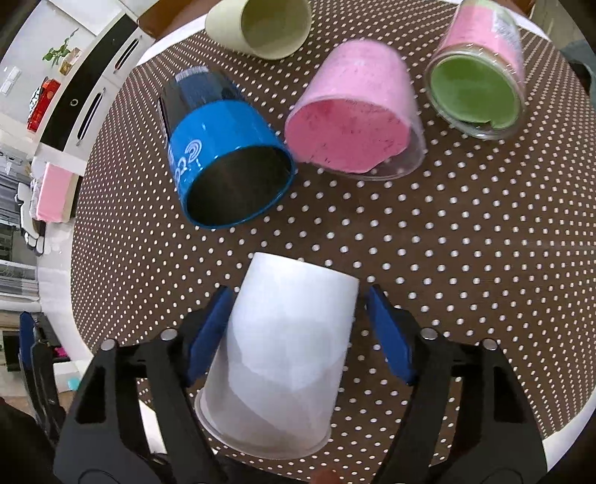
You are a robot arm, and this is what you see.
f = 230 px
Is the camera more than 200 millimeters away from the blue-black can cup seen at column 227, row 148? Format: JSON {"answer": false}
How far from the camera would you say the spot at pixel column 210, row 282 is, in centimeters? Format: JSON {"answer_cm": 17.4}
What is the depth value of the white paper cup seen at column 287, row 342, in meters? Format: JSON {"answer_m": 0.092}
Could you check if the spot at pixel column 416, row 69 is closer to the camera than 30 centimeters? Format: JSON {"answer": true}
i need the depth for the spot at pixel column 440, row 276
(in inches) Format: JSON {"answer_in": 5.1}
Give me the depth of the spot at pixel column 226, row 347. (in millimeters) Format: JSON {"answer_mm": 97}
